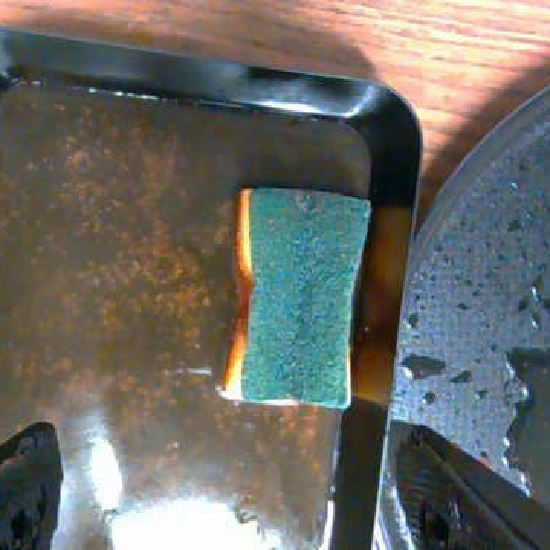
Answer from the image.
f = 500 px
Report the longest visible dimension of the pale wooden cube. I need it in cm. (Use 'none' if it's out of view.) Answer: none
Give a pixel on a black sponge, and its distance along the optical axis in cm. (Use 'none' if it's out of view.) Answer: none
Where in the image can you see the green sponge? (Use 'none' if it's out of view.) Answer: 301,295
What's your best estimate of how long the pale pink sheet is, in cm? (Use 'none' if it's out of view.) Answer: none
